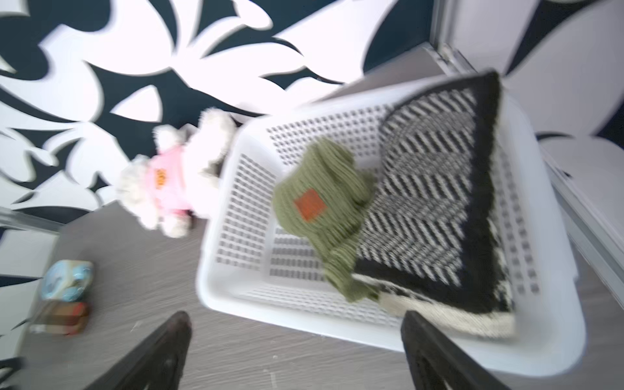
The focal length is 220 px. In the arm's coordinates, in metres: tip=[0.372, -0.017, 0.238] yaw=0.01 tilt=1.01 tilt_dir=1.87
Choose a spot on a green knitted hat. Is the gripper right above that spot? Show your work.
Green knitted hat: at (317, 198)
Where the gripper would land: (362, 319)
Gap right in the image ~ -0.051 m
Gap up in the image ~ 0.134 m
Image right, in the arm's axes = (cos(yaw), sin(yaw)) = (cos(0.01), sin(0.01)) = (1.000, 0.010)
Image up, in the arm's axes = (-sin(yaw), cos(yaw)) = (-0.010, 1.000)
Move = gap right * image right + gap up * image up = -0.051 * (1.000, 0.010) + 0.134 * (-0.010, 1.000) = (-0.052, 0.133) m
Goal = tip + move = (0.372, -0.017) + (-0.052, 0.133) = (0.320, 0.116) m
Length of the move = sqrt((-0.052)**2 + 0.133**2) = 0.143 m
Lined up (within 0.02 m)? 0.143 >= 0.02, so no
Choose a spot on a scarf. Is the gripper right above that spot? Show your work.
Scarf: at (433, 202)
Where the gripper would land: (362, 319)
Gap right in the image ~ 0.077 m
Gap up in the image ~ 0.092 m
Image right, in the arm's axes = (cos(yaw), sin(yaw)) = (cos(0.01), sin(0.01)) = (1.000, 0.010)
Image up, in the arm's axes = (-sin(yaw), cos(yaw)) = (-0.010, 1.000)
Move = gap right * image right + gap up * image up = 0.077 * (1.000, 0.010) + 0.092 * (-0.010, 1.000) = (0.076, 0.093) m
Goal = tip + move = (0.372, -0.017) + (0.076, 0.093) = (0.448, 0.076) m
Length of the move = sqrt(0.076**2 + 0.093**2) = 0.120 m
Lined up (within 0.02 m)? 0.120 >= 0.02, so no
